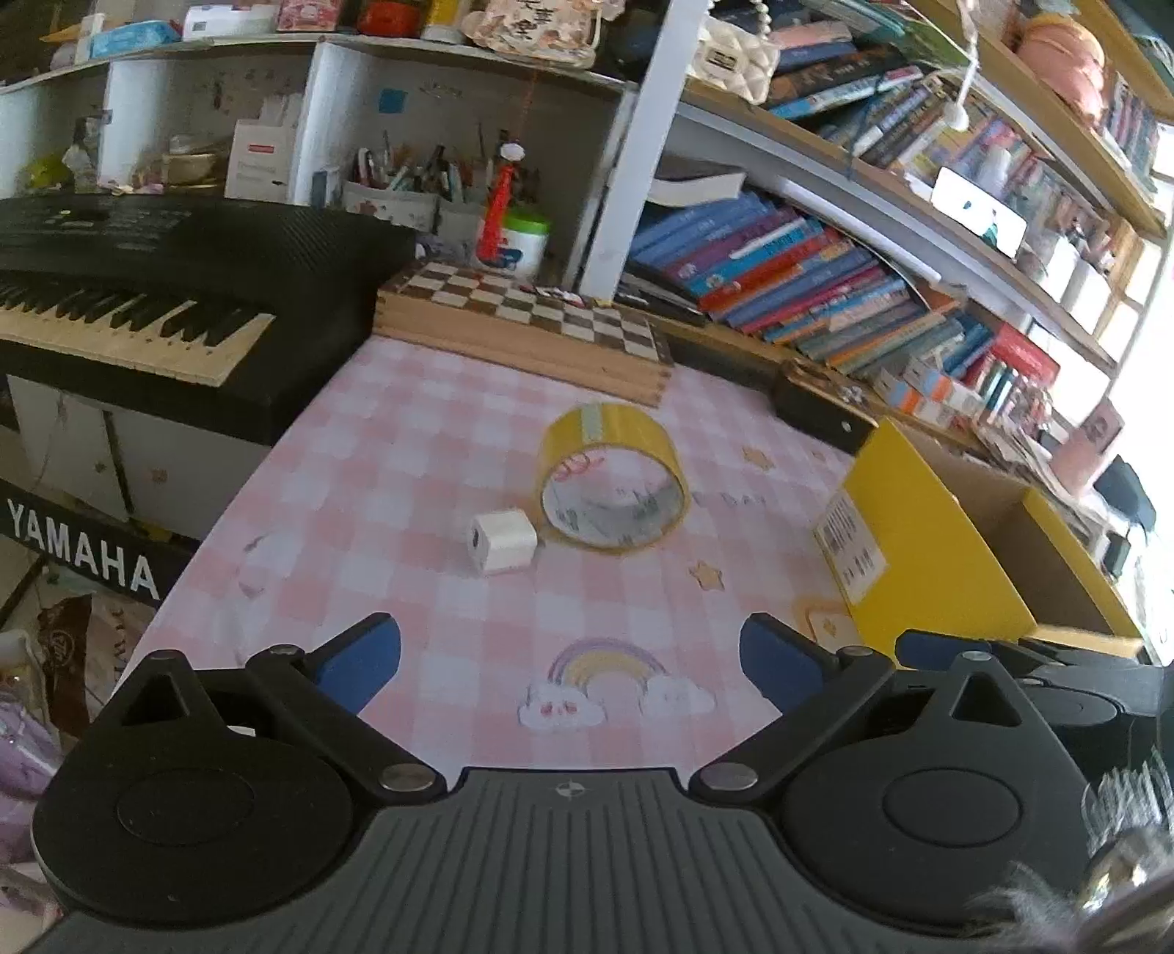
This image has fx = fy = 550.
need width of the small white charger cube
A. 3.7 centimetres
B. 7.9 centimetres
A.
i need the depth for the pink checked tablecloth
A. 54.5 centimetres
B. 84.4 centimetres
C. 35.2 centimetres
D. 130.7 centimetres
C.
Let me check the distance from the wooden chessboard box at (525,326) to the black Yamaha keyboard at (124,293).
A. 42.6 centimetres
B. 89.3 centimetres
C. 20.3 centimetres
A.
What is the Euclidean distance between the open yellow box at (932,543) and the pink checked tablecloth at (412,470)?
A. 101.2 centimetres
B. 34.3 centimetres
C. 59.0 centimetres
B.
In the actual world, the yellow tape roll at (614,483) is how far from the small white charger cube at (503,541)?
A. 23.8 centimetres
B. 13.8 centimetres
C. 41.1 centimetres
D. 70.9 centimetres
B.
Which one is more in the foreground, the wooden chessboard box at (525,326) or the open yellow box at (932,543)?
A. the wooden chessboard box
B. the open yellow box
B.
